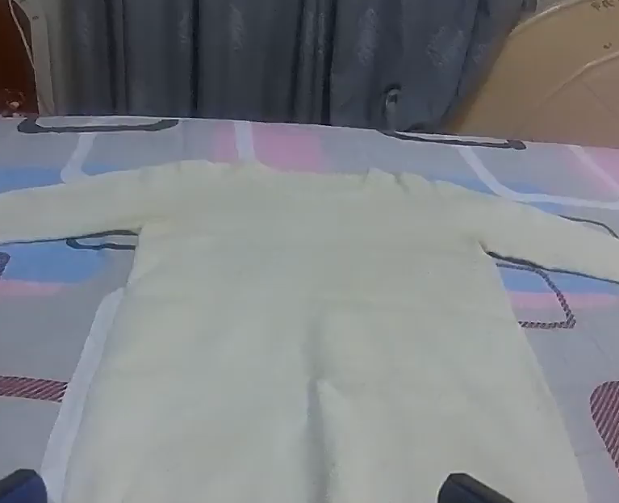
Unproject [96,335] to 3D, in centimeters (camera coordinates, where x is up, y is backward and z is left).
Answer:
(-6.6, -46.6, 17.3)

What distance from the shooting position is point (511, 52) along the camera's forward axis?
166.6 centimetres

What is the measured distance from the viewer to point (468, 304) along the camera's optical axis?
543mm

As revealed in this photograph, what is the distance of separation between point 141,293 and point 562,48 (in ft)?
5.343

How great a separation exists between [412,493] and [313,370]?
12.9 centimetres

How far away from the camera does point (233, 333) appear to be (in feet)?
1.577

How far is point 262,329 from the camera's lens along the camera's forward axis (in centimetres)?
48.7

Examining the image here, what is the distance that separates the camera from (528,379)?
0.464 metres

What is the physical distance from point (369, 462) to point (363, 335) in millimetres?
135

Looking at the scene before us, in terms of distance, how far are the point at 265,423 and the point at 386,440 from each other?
8.4cm

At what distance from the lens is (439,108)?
5.421 ft

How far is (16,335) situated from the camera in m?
0.455

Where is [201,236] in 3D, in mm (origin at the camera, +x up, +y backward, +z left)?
(16, -602, 108)

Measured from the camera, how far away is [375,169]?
779 millimetres

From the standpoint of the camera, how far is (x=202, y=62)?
1.594m

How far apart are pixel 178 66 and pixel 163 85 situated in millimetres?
69

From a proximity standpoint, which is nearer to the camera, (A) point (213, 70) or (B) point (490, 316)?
(B) point (490, 316)

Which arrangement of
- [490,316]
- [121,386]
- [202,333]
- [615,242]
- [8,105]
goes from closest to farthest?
[121,386], [202,333], [490,316], [615,242], [8,105]

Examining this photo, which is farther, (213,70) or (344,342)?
(213,70)

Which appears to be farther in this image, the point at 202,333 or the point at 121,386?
the point at 202,333

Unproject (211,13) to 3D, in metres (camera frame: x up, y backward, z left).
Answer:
(0.652, -1.535, 0.249)

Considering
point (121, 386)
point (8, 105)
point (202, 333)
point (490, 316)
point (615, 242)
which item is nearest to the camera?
point (121, 386)

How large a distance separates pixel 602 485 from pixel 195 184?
0.533 meters
